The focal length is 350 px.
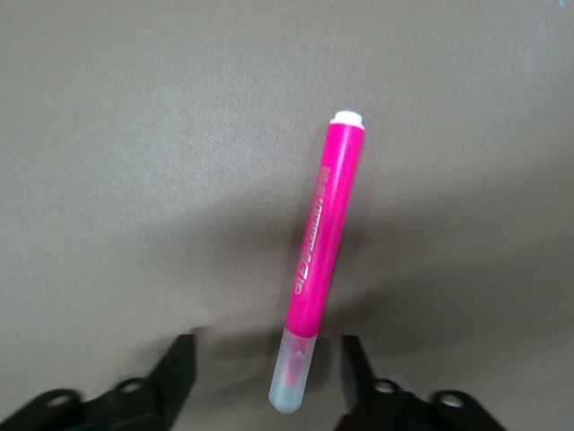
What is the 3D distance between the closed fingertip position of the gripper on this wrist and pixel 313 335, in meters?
0.032

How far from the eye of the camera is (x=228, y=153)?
5.87 inches

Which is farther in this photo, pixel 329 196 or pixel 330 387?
pixel 330 387

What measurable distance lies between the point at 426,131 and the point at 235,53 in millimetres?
88

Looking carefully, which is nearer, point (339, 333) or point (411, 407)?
point (411, 407)

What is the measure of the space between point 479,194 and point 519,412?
107 millimetres

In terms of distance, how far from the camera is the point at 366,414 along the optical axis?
0.093 metres

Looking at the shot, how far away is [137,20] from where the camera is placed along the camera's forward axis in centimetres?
14.2

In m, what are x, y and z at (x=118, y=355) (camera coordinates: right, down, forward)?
(-0.078, 0.062, 0.158)

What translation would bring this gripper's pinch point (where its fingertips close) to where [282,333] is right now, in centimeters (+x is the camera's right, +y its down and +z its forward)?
(0.7, -1.0, -0.6)

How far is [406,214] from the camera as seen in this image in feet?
0.504

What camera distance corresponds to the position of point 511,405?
16.4cm

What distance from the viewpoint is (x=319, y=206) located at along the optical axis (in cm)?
13.6

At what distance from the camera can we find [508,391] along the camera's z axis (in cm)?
16.4

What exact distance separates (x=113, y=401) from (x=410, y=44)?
0.563ft

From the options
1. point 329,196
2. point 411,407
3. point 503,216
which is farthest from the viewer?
point 503,216

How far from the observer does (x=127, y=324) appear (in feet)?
0.512

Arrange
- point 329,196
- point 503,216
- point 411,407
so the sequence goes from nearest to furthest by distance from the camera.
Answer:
point 411,407 < point 329,196 < point 503,216

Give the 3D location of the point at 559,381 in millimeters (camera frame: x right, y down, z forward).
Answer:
(127, 76, 163)

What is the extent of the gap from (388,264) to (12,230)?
16.7cm

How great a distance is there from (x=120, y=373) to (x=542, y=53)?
234mm

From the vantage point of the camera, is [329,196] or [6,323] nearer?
[329,196]

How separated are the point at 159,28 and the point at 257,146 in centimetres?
6.3

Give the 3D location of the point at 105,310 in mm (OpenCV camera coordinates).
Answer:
(-83, 41, 155)

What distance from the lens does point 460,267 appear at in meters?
0.157

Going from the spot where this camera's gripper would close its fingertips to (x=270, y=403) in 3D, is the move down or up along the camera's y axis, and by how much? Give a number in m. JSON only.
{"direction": "down", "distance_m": 0.024}

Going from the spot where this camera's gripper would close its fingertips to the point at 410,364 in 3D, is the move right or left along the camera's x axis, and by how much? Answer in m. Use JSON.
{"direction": "right", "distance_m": 0.066}
